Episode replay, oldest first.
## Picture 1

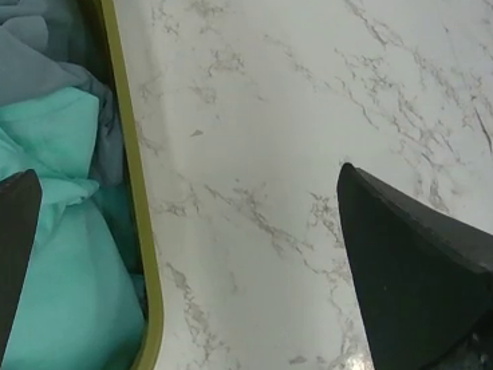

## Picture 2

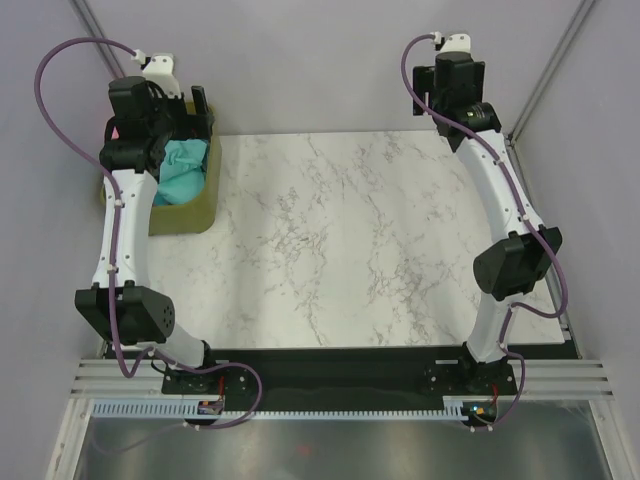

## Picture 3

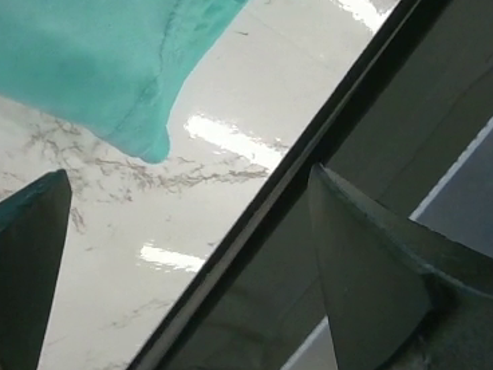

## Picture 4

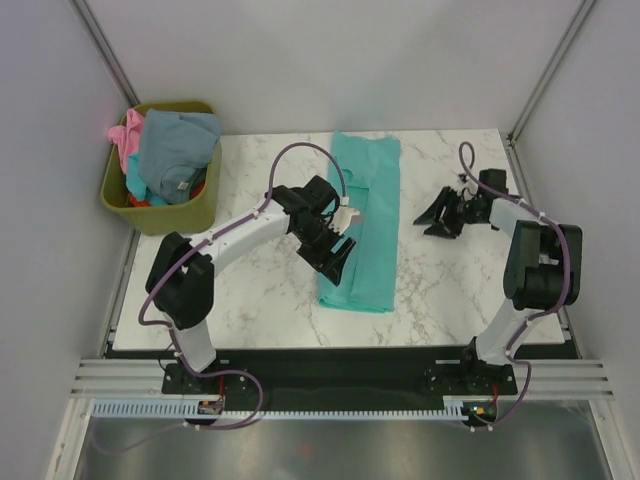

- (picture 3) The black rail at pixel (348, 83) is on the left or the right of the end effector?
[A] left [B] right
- [B] right
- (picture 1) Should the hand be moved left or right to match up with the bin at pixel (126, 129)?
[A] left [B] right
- [A] left
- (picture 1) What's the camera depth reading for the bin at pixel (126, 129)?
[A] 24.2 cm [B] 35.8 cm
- [B] 35.8 cm
